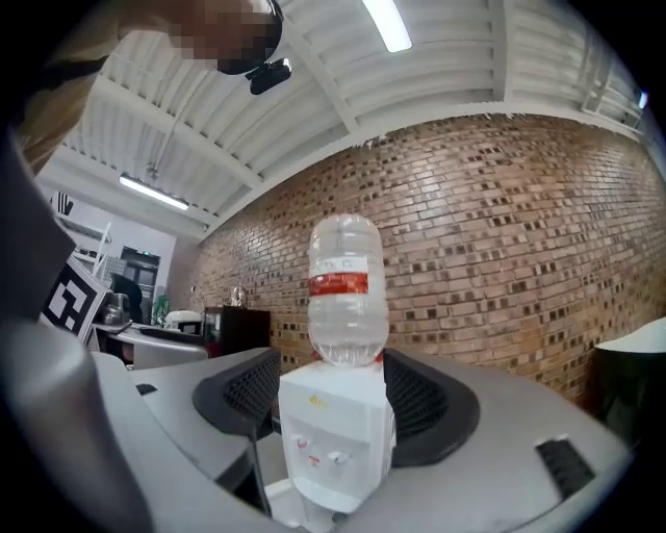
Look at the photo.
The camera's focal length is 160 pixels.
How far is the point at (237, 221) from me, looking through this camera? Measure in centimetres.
approximately 195.7cm

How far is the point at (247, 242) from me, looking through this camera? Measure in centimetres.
approximately 166.9cm

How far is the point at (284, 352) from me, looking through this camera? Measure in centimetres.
approximately 106.9cm

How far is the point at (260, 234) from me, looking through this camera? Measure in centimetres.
approximately 155.8cm

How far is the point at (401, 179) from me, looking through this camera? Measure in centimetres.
approximately 93.9cm

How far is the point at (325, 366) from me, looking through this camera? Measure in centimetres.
approximately 41.3cm

